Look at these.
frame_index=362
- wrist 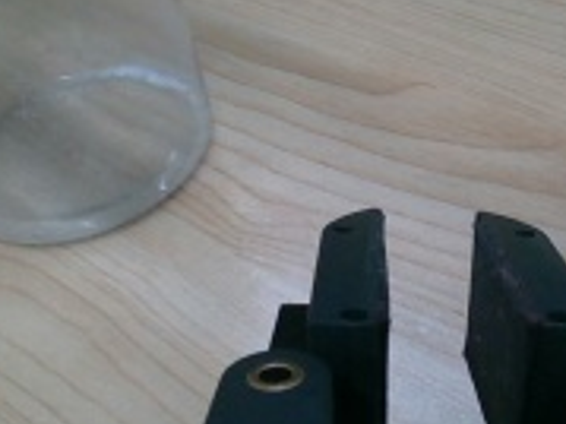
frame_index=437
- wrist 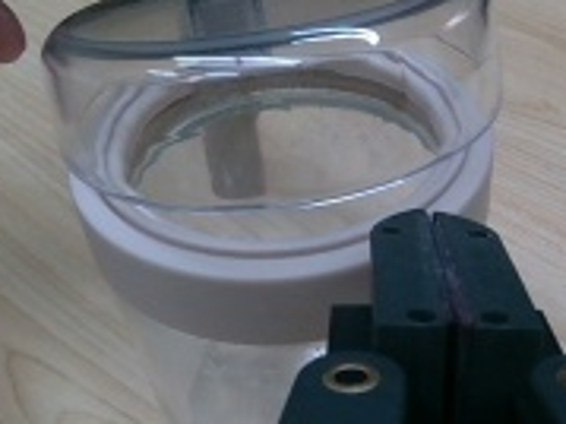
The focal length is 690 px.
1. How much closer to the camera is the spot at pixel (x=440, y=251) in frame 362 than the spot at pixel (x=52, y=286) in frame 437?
7.0 cm
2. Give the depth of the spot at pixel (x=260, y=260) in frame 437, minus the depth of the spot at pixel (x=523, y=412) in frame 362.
3.3 cm
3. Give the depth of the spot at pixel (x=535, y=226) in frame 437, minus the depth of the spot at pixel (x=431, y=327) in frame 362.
8.2 cm
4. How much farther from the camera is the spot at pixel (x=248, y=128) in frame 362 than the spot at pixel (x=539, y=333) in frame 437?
13.5 cm
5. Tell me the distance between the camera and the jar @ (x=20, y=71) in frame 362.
~15.1 cm
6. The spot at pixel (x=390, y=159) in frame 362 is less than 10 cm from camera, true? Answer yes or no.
no
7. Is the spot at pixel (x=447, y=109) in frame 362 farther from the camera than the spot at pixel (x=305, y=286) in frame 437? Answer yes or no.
yes
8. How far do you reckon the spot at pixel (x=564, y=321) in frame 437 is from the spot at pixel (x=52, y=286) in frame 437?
~16.7 cm
